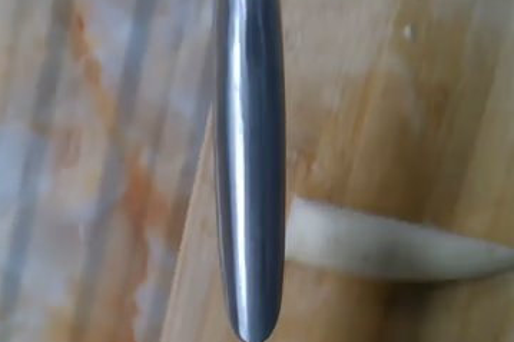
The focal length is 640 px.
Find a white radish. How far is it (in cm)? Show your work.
Pixel: (398, 249)
Edge pixels: (399, 281), (412, 223)
Size in the image = sqrt((412 - 399)^2 + (281 - 223)^2) = 59 px
Physical size: about 3.2 cm
Depth = focal length * physical size / size in the image = 640 * 3.2 / 59 = 34.7 cm
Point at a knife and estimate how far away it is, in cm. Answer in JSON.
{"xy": [249, 156], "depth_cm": 14.4}
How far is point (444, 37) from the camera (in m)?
0.33
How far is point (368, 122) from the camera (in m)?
0.34
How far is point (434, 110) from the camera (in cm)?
33.7
